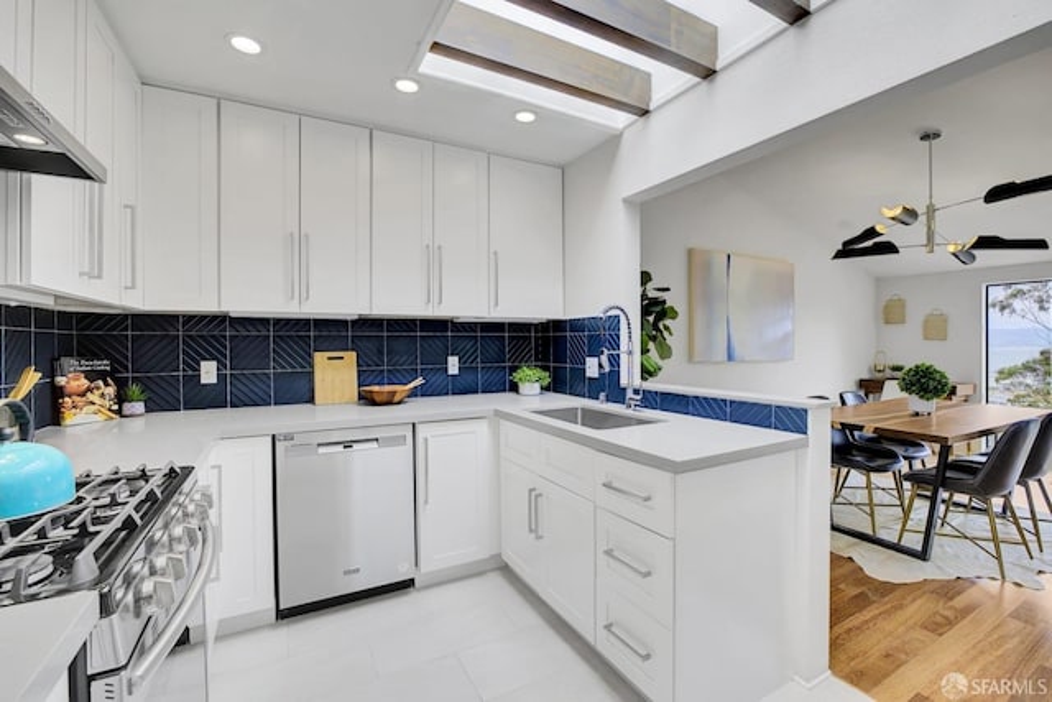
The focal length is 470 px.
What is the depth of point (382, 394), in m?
2.529
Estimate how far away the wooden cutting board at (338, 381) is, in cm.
268.0
